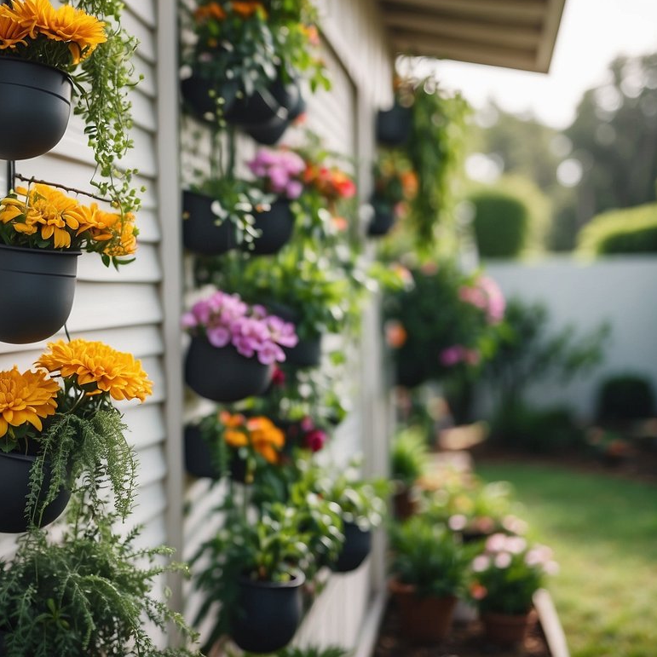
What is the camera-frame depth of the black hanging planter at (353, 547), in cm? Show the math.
Edges: (355, 522), (340, 573)
Real span across the view ~ 18.0 cm
Span in pixels = sqrt((355 - 340)**2 + (573 - 522)**2) = 53 px
Focal length ~ 760 px
Distance = focal length * real span / span in pixels = 760 * 18.0 / 53 = 258.1 cm
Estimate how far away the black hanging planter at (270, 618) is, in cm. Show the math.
Edges: (263, 581), (263, 654)
Real span across the view ~ 18.8 cm
Span in pixels = 654 - 581 = 73 px
Distance = focal length * real span / span in pixels = 760 * 18.8 / 73 = 195.7 cm
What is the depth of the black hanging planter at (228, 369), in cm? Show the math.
Edges: (185, 355), (268, 386)
Real span across the view ~ 21.7 cm
Span in pixels = sqrt((268 - 185)**2 + (386 - 355)**2) = 89 px
Distance = focal length * real span / span in pixels = 760 * 21.7 / 89 = 185.3 cm
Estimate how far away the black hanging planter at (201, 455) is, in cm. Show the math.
Edges: (194, 423), (203, 478)
Real span across the view ~ 14.2 cm
Span in pixels = sqrt((203 - 194)**2 + (478 - 423)**2) = 56 px
Distance = focal length * real span / span in pixels = 760 * 14.2 / 56 = 192.7 cm
